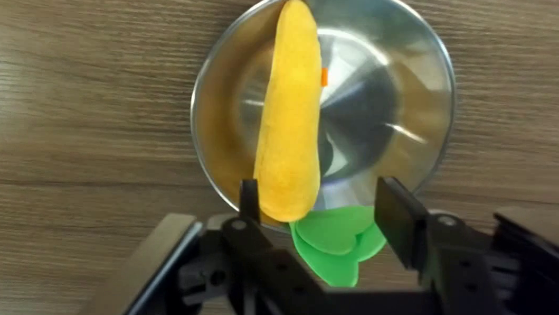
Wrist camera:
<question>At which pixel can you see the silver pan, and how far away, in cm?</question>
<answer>(361,109), 22.7 centimetres</answer>
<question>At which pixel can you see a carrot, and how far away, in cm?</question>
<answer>(290,114), 18.0 centimetres</answer>
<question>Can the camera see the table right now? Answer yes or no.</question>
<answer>Yes</answer>
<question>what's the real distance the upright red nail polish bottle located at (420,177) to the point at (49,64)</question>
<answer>I'd need a view that shows the upright red nail polish bottle, and this one doesn't.</answer>
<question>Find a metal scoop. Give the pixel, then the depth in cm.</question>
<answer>I don't see a metal scoop.</answer>
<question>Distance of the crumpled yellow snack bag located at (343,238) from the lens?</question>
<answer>I don't see the crumpled yellow snack bag anywhere in the frame.</answer>
